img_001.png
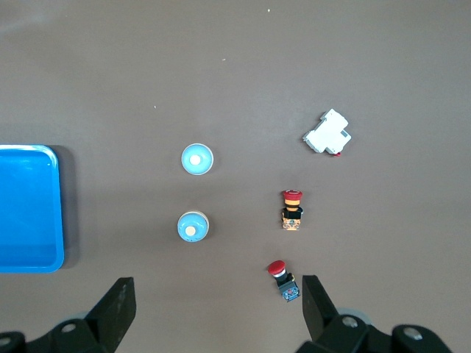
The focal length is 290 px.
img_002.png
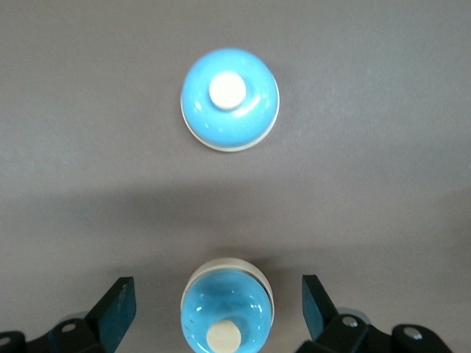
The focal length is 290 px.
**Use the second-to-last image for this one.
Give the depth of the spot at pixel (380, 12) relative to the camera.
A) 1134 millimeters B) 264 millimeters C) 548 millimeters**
C)

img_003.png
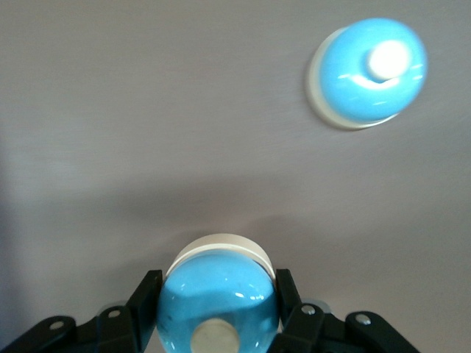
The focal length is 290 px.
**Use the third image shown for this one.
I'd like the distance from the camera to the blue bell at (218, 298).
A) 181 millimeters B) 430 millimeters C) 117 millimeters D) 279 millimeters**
C)

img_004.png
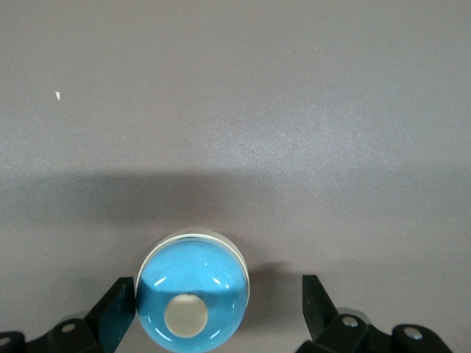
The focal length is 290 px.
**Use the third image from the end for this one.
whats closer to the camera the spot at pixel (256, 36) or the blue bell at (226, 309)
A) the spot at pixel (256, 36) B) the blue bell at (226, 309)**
B)

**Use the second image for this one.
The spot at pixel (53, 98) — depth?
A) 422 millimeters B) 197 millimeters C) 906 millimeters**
B)

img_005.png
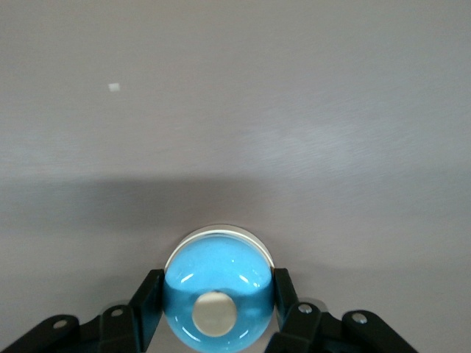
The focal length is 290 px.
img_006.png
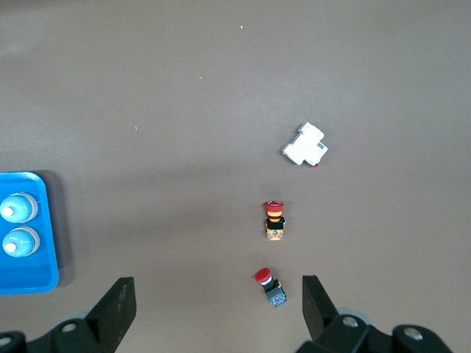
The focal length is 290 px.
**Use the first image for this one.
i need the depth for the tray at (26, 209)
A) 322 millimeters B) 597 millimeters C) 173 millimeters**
B)

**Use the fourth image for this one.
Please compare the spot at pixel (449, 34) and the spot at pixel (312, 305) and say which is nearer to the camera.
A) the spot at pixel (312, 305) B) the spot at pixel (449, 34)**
A)

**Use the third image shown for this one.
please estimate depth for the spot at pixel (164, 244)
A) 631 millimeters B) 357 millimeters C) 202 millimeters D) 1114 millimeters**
C)

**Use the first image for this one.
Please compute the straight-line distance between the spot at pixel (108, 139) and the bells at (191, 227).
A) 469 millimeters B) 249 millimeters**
B)

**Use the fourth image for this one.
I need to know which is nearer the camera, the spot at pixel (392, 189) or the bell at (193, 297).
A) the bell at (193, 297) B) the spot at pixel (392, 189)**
A)

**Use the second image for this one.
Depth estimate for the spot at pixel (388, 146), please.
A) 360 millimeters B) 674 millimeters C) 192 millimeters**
C)

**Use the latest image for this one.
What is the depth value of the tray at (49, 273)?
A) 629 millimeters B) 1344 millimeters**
A)

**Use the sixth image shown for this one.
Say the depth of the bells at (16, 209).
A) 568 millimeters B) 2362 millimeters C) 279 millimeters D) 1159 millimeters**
A)

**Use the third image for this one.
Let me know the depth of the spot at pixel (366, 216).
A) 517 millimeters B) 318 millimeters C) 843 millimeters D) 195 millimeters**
D)

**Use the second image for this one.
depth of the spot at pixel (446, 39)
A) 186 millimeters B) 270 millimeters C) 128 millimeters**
A)

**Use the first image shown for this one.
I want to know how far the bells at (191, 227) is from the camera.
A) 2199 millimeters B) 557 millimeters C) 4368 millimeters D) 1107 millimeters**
B)

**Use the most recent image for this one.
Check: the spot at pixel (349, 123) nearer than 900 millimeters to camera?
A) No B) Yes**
B)

